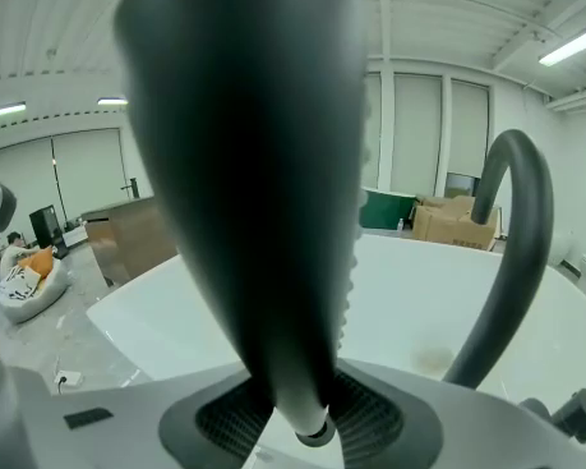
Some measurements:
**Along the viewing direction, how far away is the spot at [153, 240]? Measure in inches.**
53.3in

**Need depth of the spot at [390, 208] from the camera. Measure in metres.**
2.634m

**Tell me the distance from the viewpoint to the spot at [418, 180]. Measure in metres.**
2.958m

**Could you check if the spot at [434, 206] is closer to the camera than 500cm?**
yep

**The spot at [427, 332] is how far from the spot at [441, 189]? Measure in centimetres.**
313.0cm

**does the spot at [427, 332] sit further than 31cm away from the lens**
yep

